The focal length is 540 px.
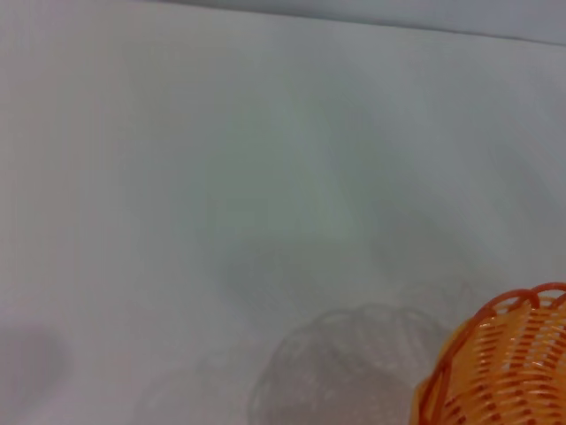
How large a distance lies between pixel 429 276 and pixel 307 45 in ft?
0.579

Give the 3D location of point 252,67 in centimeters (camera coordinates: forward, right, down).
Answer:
(33.9, -1.5, -9.2)

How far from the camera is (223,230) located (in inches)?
10.58

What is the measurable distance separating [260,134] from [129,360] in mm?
149

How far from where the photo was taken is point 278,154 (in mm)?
311

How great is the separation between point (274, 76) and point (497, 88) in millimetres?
244

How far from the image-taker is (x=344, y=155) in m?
0.338

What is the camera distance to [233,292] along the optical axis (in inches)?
9.99

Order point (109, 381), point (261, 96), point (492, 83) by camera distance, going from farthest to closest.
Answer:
point (492, 83) > point (261, 96) > point (109, 381)

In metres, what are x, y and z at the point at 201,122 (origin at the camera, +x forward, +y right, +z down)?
(0.296, -0.042, -0.051)

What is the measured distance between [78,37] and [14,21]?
33mm

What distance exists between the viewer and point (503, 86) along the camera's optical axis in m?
0.490

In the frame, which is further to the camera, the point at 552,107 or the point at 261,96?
the point at 552,107

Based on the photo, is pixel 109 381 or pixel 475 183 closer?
pixel 109 381

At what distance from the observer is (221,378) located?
0.232 meters

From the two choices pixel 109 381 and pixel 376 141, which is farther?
pixel 376 141

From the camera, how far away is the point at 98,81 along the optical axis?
292 mm

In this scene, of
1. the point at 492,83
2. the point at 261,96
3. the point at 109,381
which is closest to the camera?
the point at 109,381

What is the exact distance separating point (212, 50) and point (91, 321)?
0.191 metres

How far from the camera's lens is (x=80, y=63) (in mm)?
294

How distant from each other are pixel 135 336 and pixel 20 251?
58 mm

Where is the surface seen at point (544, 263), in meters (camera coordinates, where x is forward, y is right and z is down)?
(0.385, 0.189, 0.034)

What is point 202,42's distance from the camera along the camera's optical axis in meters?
0.342
